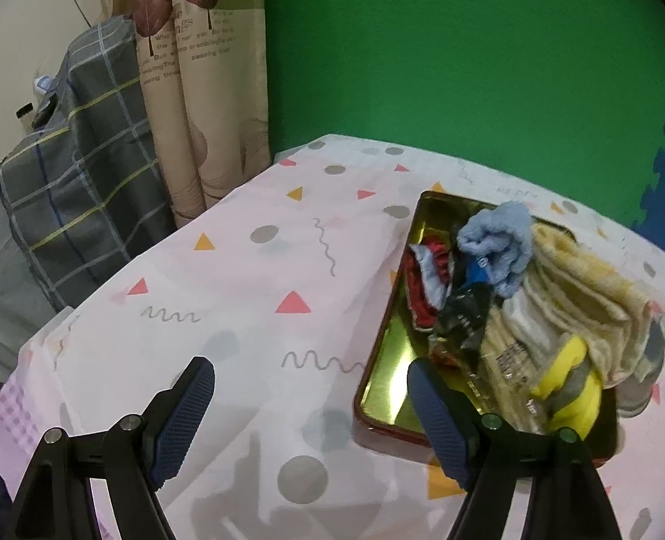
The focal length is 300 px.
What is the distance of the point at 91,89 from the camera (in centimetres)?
39.3

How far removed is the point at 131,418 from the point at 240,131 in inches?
20.30

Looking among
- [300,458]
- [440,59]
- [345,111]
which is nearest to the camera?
[300,458]

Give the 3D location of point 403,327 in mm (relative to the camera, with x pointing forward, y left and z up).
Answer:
(224, -55, -44)

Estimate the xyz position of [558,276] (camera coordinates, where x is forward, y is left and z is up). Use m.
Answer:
(0.153, -0.147, -0.002)

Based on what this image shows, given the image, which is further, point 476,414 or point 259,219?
point 259,219

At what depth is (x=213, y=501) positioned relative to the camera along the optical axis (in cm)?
13.2

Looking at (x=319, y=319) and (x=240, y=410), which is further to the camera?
(x=319, y=319)

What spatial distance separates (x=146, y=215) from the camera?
623mm

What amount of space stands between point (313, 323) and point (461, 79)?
1.447 feet

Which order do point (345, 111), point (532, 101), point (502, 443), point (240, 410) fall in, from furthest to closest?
point (345, 111) → point (532, 101) → point (240, 410) → point (502, 443)

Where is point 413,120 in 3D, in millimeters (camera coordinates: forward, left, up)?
(466, -145, 263)

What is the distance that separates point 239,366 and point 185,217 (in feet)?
1.253

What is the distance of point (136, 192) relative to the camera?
0.582 metres

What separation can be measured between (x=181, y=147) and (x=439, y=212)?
1.275 ft

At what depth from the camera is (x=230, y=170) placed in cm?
46.9

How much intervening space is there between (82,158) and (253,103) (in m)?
0.365

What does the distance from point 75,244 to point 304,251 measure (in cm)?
55.0

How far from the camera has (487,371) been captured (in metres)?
0.168

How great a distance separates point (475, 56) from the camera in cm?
33.9

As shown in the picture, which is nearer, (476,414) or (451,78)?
(476,414)

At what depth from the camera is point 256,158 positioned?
577 millimetres

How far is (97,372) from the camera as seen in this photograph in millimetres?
189
